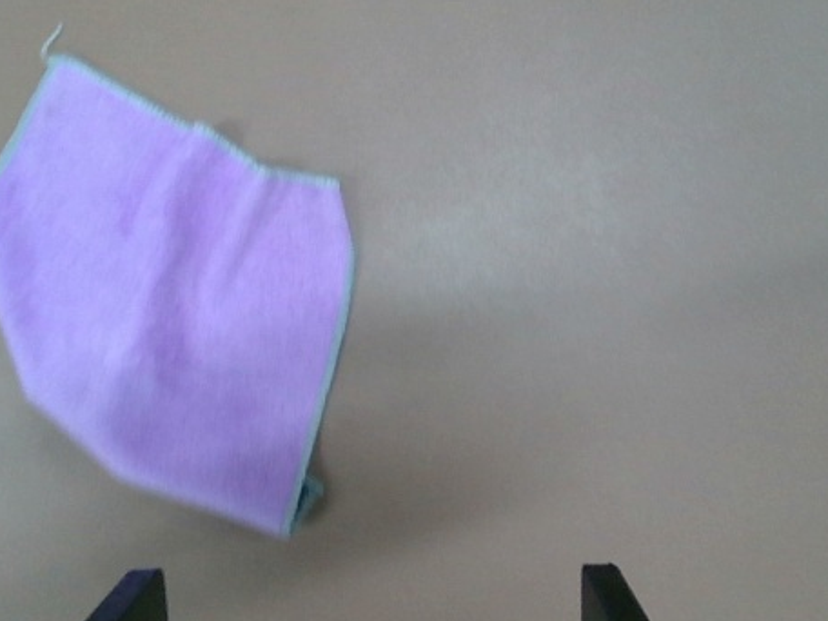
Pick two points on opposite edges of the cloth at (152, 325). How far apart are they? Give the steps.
Actual span ≈ 18.4 cm
Endpoints: (92, 455), (235, 147)
Apparent span = √((235 − 92)² + (455 − 147)²) = 340 px
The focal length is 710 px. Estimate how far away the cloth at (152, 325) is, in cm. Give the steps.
Depth = focal length × actual span ÷ apparent span = 710 × 18.4 ÷ 340 = 38.4 cm
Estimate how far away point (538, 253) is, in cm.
38.7
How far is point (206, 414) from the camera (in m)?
0.383
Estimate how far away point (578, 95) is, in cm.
38.5
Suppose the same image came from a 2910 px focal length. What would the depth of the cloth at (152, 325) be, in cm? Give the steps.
Depth = focal length × actual span ÷ apparent span = 2910 × 18.4 ÷ 340 = 157.5 cm
